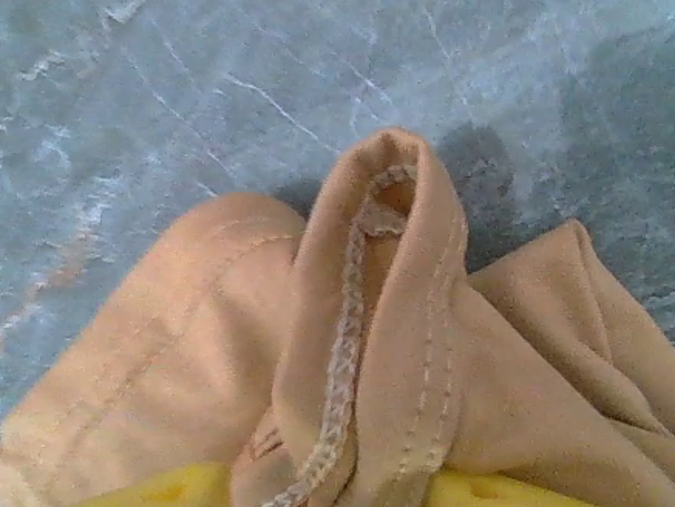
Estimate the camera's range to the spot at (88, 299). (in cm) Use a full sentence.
The spot at (88, 299) has a depth from the camera of 15.3 cm.
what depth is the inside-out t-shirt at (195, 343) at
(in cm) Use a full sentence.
The camera is separated from the inside-out t-shirt at (195, 343) by 11.1 cm.
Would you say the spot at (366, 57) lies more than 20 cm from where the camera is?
no
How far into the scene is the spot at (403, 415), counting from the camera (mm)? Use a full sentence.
Along the camera's viewing axis, the spot at (403, 415) is 82 mm out.
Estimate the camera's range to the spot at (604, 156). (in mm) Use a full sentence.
From the viewpoint of this photo, the spot at (604, 156) is 97 mm away.
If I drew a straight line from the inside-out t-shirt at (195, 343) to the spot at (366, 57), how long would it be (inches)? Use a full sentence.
In the real scene, the inside-out t-shirt at (195, 343) and the spot at (366, 57) are separated by 2.4 in, point to point.
